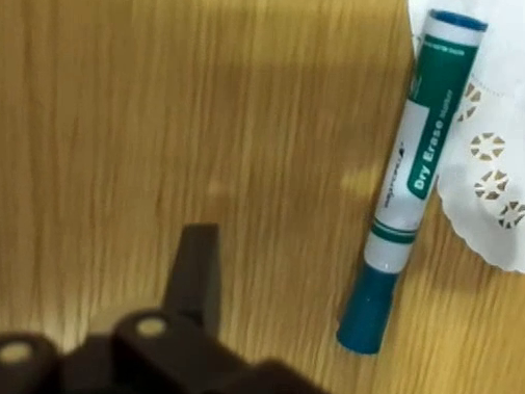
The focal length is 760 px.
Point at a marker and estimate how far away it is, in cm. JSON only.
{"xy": [414, 176], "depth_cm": 25.5}
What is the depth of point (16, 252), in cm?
25.9
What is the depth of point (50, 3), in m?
0.23
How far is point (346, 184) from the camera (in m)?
0.28
